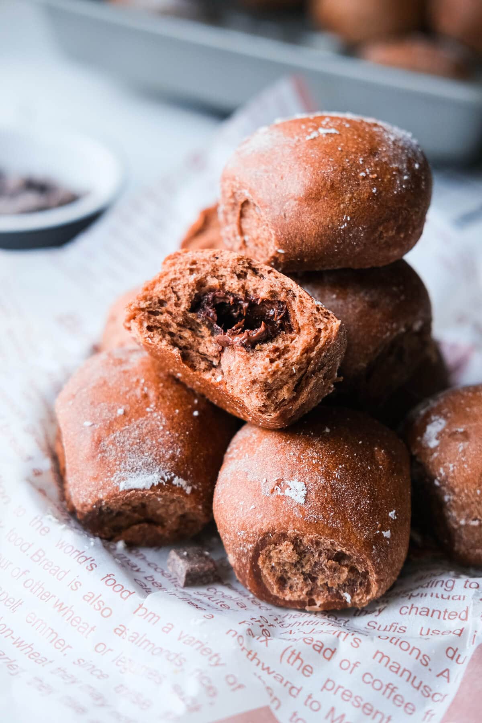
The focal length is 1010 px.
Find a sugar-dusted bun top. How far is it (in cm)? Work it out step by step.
Pixel: (325, 193)
Edges: (221, 202), (431, 186)
Span in pixels = sqrt((431 - 221)**2 + (202 - 186)**2) = 211 px
Physical span ~ 6.4 cm
Distance = focal length * physical span / span in pixels = 1010 * 6.4 / 211 = 30.6 cm
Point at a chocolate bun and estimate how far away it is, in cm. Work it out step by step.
Pixel: (238, 335)
Edges: (145, 285), (331, 383)
Span in pixels = sqrt((331 - 145)**2 + (383 - 285)**2) = 210 px
Physical span ~ 6.2 cm
Distance = focal length * physical span / span in pixels = 1010 * 6.2 / 210 = 29.8 cm
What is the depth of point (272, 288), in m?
0.294
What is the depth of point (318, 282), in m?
0.324
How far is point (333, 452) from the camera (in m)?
0.300
